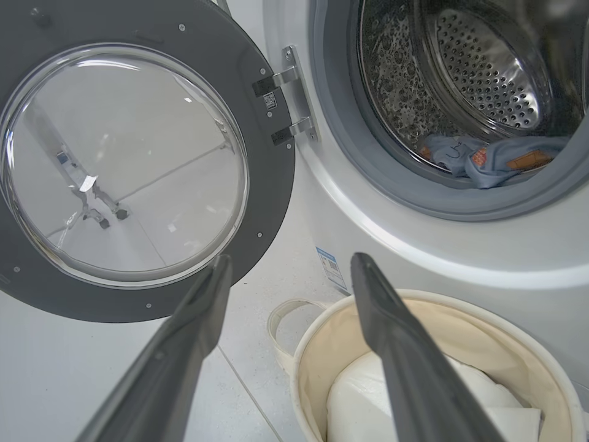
Prompt: Depth to pixel <180, 173>, please. (Unit: m) Roughly is fine. Just the number.
Response: 0.42

Prompt: Pixel <342, 230> is how far from the camera, in m? Roughly is fine. Just the number.
Response: 0.55

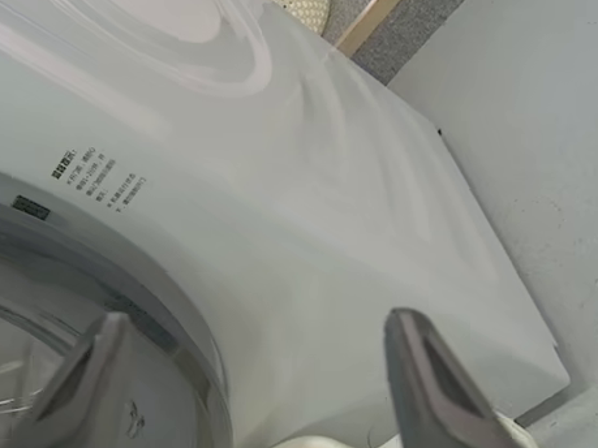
Prompt: Depth to pixel <371, 400>, please. (Unit: m) Roughly is fine. Just the number.
Response: 0.53

Prompt: Pixel <14, 245> is how far from the camera, in m? Roughly is fine. Just the number.
Response: 0.34

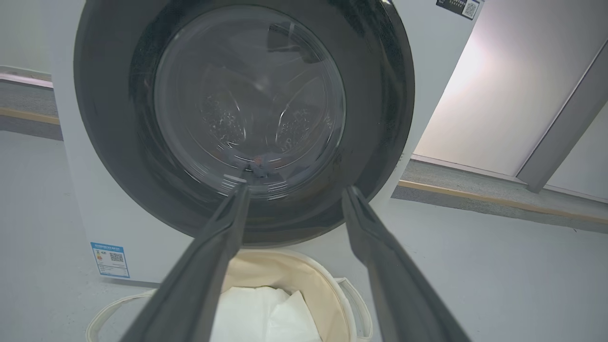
Prompt: Depth to pixel <228, 308>, please. (Unit: m) Roughly is fine. Just the number.
Response: 0.47

Prompt: Pixel <265, 83> is how far from the camera, in m? Roughly is fine. Just the number.
Response: 0.37

